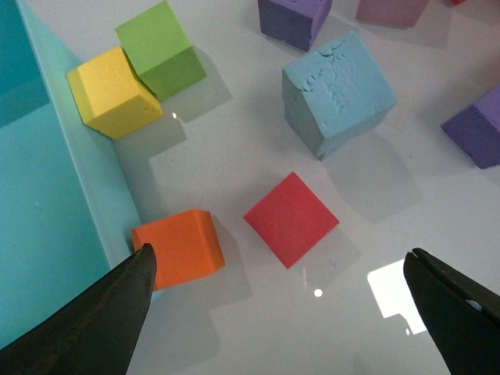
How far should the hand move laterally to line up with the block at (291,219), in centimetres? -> 2.6 to the right
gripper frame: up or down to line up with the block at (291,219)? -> down
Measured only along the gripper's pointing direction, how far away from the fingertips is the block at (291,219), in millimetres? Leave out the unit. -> 138
